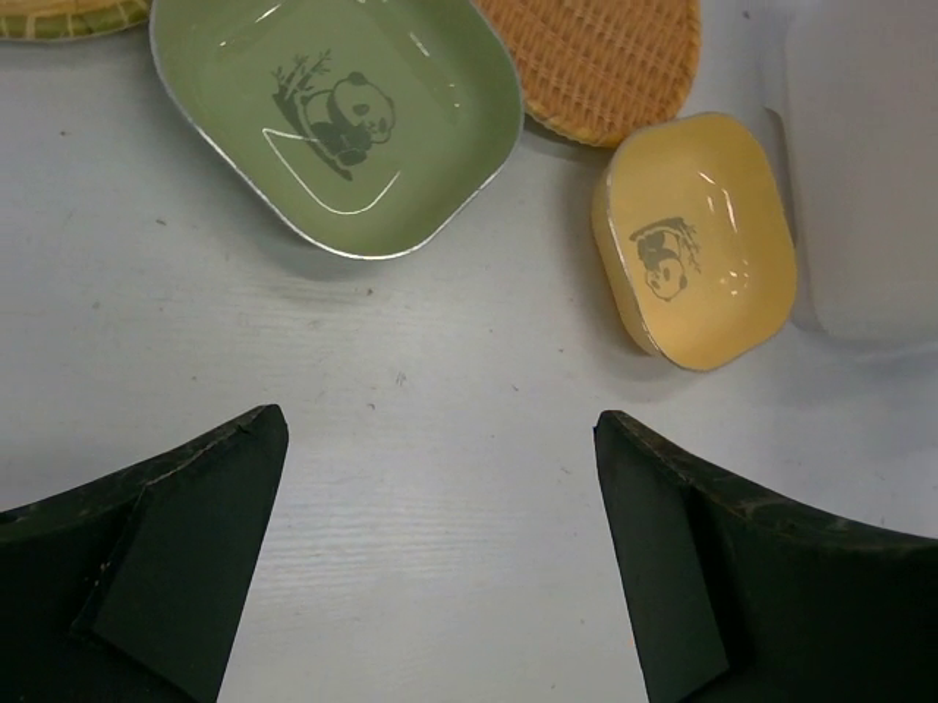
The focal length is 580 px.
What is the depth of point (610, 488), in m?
0.134
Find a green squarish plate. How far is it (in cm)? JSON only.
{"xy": [337, 117], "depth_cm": 27.4}
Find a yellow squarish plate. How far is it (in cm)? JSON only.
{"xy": [695, 240], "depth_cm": 37.5}
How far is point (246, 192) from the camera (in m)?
0.256
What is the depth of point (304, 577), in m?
0.259
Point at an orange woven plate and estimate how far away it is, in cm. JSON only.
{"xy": [603, 66], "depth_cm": 33.6}
